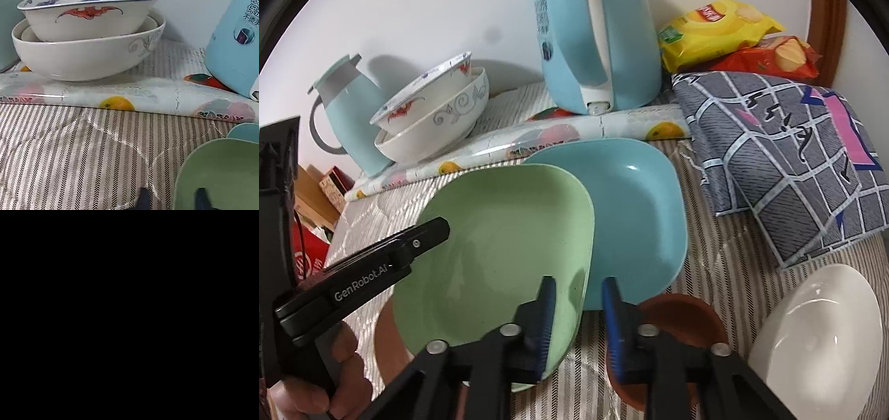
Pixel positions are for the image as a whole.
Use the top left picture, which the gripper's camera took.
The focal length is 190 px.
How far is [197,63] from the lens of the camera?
299 millimetres

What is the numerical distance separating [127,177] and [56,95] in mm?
115

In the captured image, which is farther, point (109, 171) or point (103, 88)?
point (103, 88)

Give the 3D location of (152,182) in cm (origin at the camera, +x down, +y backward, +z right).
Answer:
(6.9, -16.1, 1.9)

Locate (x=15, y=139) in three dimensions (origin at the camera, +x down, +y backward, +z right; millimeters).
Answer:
(30, -183, -128)

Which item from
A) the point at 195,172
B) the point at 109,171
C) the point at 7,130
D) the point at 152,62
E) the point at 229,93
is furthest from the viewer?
the point at 152,62

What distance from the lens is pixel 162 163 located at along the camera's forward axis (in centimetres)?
17.4

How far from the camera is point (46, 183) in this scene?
0.15m

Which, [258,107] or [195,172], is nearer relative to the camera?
[195,172]

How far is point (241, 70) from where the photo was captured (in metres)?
0.22

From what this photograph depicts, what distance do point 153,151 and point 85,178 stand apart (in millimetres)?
70

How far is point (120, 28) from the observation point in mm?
185

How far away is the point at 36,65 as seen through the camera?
182 millimetres

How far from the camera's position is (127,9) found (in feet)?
0.56

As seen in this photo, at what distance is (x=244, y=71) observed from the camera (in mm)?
217

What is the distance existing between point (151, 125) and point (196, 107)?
0.05 m

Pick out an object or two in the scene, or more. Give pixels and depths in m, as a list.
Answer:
- striped quilt [19, 165]: 0.164 m
- fruit-print mat [113, 93]: 0.201 m
- green square plate [250, 203]: 0.116 m

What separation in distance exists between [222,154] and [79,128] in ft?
0.46
